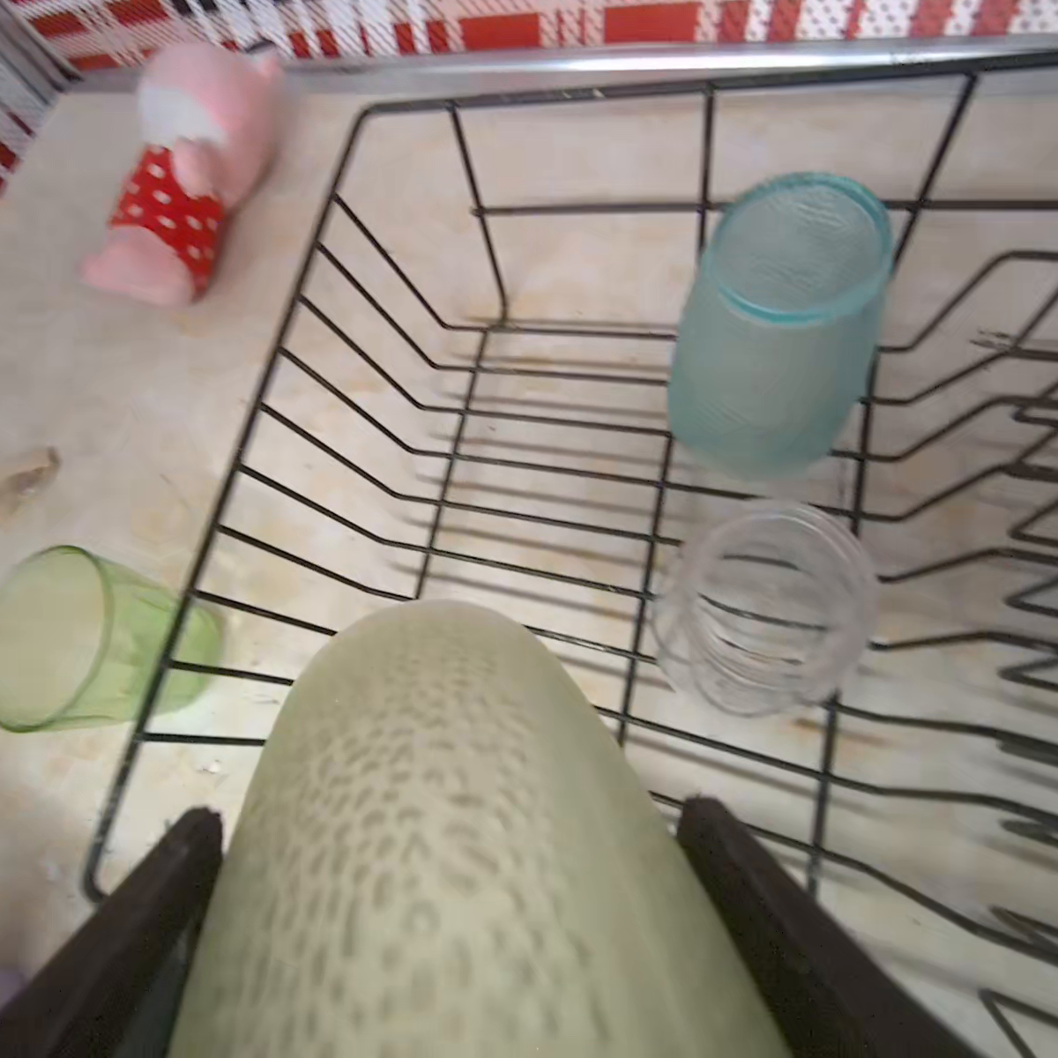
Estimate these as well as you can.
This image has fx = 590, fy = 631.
Does a 15 cm opening suffice to grasp the pale teal frosted tumbler across its width?
=> yes
